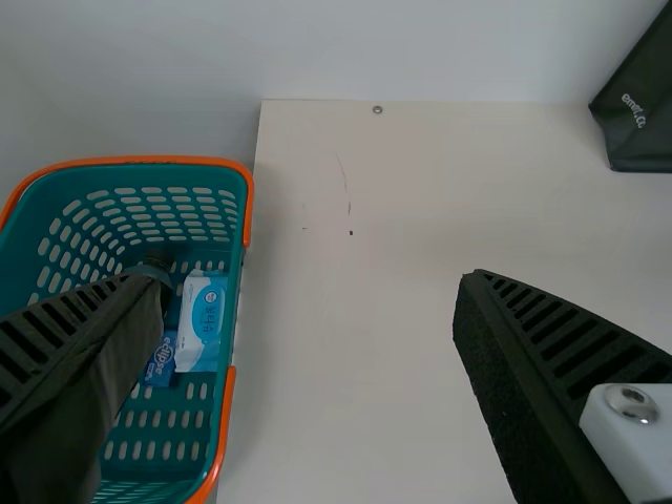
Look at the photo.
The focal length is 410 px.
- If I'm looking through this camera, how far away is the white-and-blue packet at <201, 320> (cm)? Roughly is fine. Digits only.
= 54
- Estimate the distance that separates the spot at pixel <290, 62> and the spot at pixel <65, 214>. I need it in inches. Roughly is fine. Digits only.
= 14
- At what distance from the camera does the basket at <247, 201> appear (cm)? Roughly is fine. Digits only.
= 45
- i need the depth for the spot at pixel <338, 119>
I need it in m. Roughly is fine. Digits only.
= 0.59
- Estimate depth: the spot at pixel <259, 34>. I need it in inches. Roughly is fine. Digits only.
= 20
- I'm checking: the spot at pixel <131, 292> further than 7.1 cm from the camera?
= yes
